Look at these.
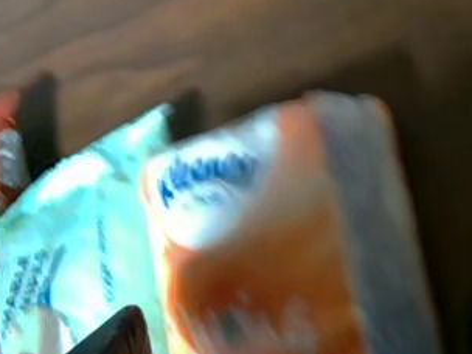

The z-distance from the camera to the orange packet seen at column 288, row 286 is 8.9 centimeters.
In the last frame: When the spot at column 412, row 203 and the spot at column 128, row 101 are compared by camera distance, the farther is the spot at column 128, row 101.
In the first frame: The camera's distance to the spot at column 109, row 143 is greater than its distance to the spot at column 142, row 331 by 4.6 centimeters.
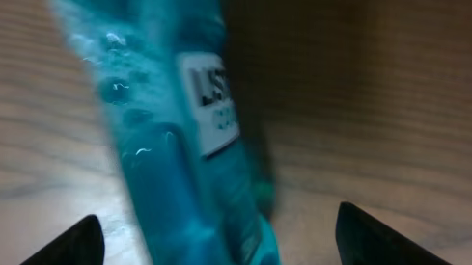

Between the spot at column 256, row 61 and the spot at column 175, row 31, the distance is 6.9 centimeters.
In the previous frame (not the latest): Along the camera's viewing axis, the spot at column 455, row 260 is 9.8 centimeters out.
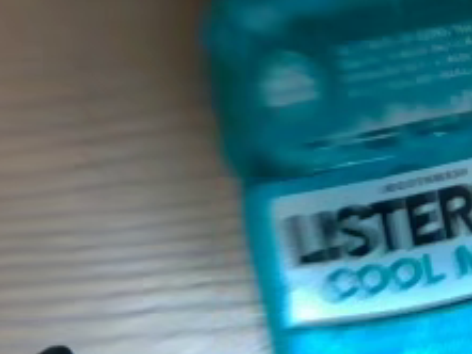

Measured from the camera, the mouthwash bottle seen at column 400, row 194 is 12.5 centimeters away.
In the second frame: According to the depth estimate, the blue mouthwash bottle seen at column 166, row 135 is 6.9 centimeters from the camera.
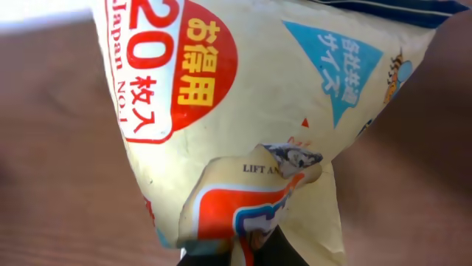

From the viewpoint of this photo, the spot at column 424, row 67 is 20.5 centimeters away.
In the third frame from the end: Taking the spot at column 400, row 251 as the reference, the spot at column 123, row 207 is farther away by 6.8 centimeters.
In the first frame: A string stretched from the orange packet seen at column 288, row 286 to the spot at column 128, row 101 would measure 9.9 centimeters.
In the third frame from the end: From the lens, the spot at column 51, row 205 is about 13.5 centimeters away.
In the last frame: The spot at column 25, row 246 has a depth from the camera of 26.5 centimeters.
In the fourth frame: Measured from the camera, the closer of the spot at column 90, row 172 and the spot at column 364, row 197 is the spot at column 364, row 197.
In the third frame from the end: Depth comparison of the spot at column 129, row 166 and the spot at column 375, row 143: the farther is the spot at column 375, row 143.
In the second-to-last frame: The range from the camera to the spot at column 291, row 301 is 13.1 centimeters.
